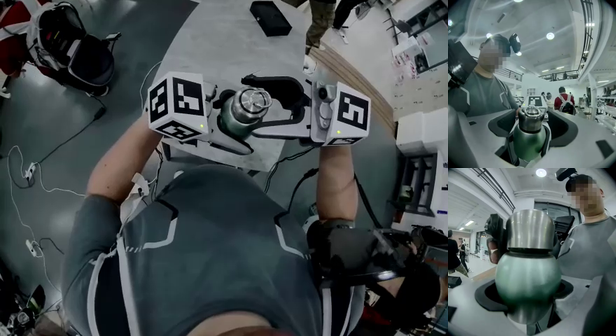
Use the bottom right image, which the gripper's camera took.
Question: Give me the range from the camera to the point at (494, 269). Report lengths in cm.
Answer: 219.9 cm

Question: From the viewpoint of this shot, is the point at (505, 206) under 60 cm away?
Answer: No

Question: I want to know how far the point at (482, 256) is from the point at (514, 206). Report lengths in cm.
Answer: 440.6 cm

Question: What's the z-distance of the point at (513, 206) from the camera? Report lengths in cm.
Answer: 225.7 cm

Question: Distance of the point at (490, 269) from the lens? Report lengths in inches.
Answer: 79.1 in

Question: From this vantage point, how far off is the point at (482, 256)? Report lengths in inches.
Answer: 111.2 in

